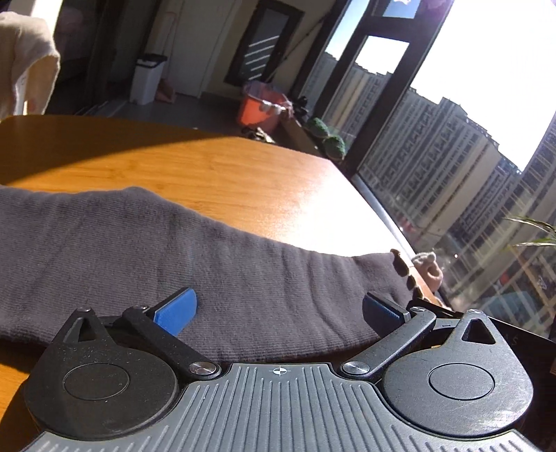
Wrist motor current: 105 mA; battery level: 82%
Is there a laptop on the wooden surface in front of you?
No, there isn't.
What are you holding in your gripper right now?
I'm not holding anything; my fingers are open near the dark grey cloth.
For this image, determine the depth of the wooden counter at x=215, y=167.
Around 29.8 centimeters
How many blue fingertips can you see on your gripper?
I can see two blue fingertips.
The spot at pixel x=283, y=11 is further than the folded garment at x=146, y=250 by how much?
Around 157.2 centimeters
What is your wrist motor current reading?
My wrist motor current is 105 mA.
